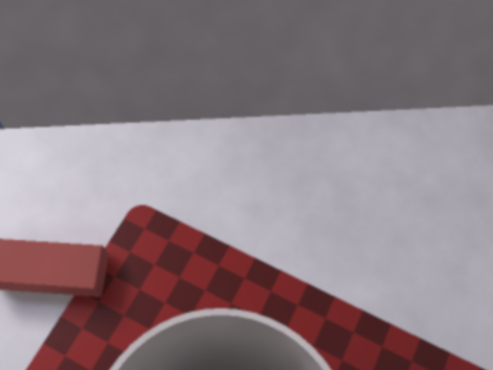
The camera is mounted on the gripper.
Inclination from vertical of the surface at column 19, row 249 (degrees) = 89
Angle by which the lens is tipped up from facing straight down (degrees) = 27
